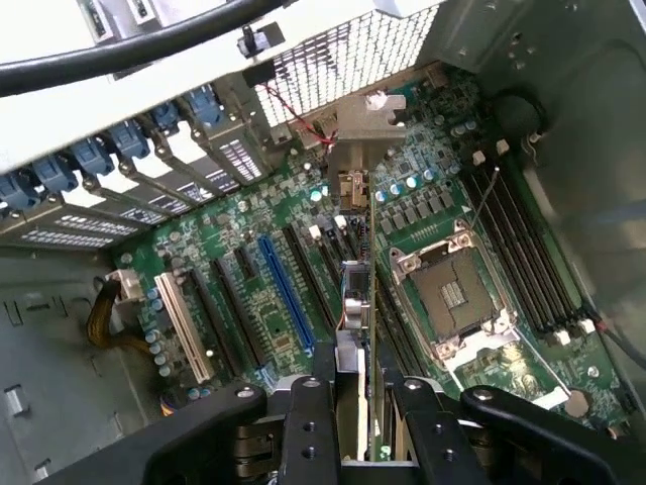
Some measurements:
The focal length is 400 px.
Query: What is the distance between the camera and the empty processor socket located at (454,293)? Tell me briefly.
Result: I'd estimate 30.4 cm.
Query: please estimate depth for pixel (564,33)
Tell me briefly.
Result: Roughly 20.9 cm from the viewpoint.
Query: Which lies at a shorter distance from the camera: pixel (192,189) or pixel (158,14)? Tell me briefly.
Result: Closer: pixel (192,189)
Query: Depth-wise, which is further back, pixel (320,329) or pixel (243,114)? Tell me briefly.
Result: It's pixel (320,329).
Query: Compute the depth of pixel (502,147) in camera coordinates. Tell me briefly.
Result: Roughly 29.4 cm from the viewpoint.
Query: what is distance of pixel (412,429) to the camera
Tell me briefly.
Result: About 8.5 cm from the camera.
